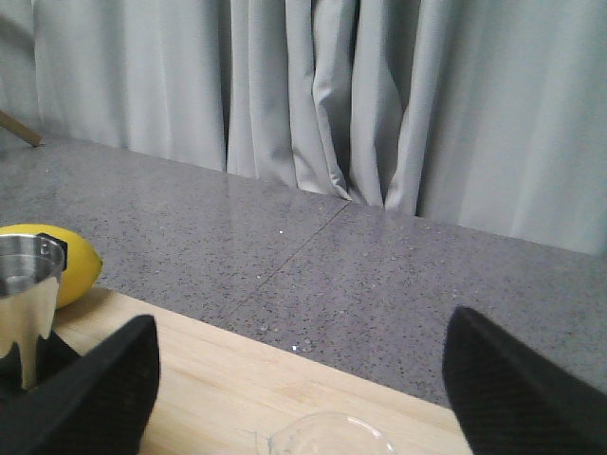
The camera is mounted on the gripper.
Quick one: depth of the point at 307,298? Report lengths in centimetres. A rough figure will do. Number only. 41
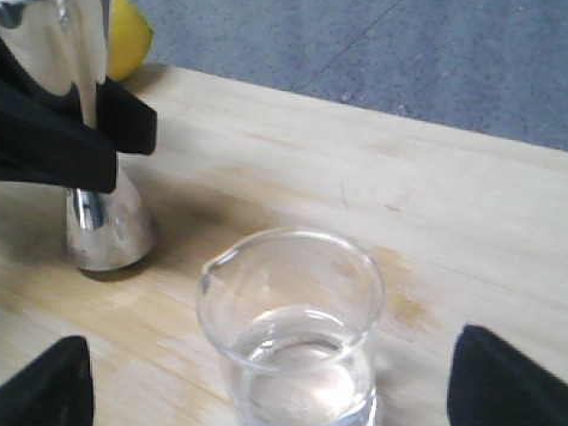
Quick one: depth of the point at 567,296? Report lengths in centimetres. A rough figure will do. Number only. 22
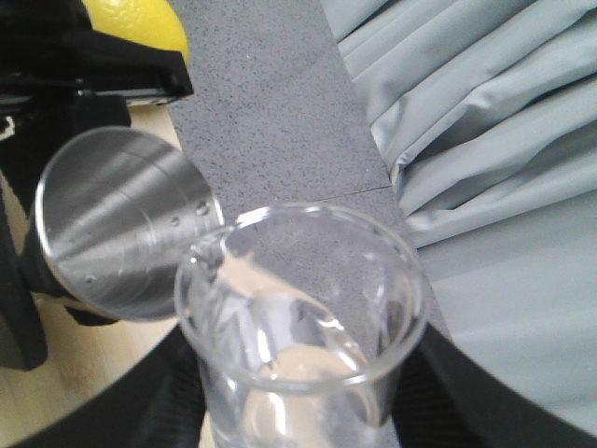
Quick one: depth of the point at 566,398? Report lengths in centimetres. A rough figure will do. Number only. 50
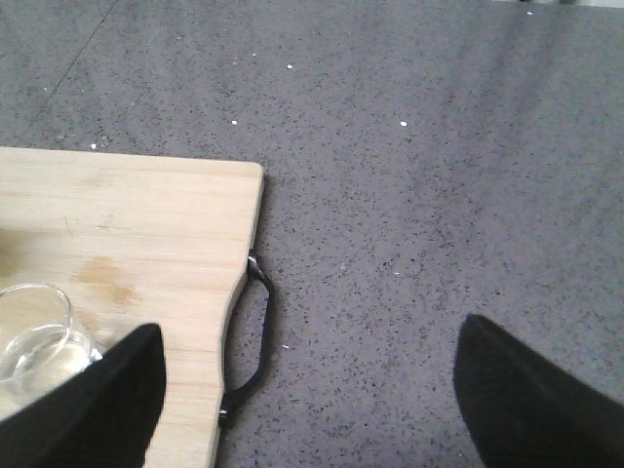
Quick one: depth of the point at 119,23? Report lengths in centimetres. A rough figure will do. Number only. 53
